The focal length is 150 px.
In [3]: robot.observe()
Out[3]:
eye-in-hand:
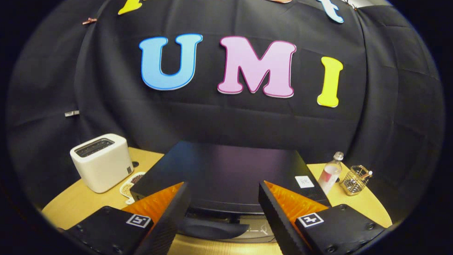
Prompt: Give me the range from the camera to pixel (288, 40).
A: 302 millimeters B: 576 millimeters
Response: B

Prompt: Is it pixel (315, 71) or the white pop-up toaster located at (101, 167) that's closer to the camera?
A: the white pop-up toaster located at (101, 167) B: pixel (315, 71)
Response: A

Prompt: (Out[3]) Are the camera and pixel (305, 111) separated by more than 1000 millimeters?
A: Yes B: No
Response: B

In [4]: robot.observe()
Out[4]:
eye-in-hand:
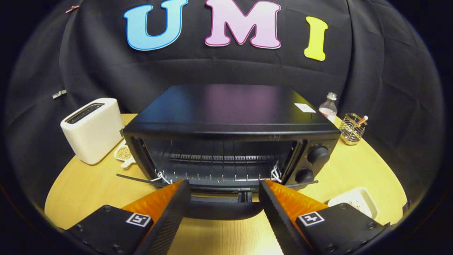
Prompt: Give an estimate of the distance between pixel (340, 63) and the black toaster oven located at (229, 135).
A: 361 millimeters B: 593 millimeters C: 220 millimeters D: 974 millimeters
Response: D

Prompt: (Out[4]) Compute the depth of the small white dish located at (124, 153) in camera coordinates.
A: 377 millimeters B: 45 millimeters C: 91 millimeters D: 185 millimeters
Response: A

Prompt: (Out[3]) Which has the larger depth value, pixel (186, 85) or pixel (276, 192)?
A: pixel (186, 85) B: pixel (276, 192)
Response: A

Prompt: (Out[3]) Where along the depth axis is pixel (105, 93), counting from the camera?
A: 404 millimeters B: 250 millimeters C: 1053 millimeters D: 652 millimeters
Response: D

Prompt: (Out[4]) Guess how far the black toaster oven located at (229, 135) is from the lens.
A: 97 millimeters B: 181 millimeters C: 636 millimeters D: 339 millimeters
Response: B

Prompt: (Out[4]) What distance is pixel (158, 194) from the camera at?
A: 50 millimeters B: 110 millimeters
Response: B

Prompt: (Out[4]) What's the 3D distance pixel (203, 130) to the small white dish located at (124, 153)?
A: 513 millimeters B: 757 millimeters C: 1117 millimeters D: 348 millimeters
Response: D

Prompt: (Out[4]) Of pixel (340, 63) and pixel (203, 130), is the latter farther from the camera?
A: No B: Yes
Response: A

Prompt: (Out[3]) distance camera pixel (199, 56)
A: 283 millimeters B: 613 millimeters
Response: B

